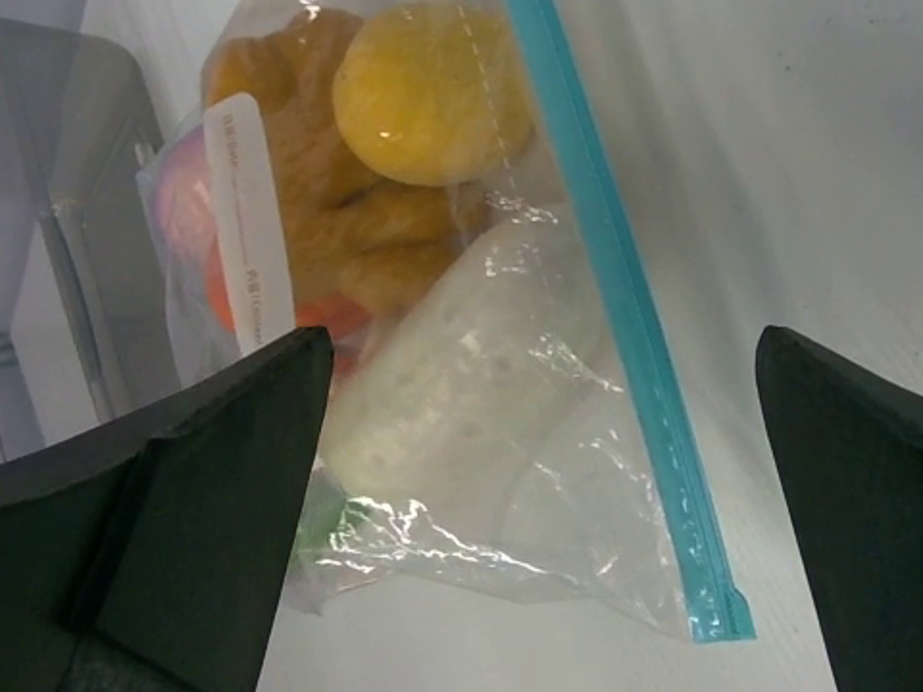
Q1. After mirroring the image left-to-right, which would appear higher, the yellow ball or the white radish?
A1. the yellow ball

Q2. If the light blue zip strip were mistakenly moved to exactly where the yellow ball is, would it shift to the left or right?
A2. left

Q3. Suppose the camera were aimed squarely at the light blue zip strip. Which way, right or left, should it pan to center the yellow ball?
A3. left

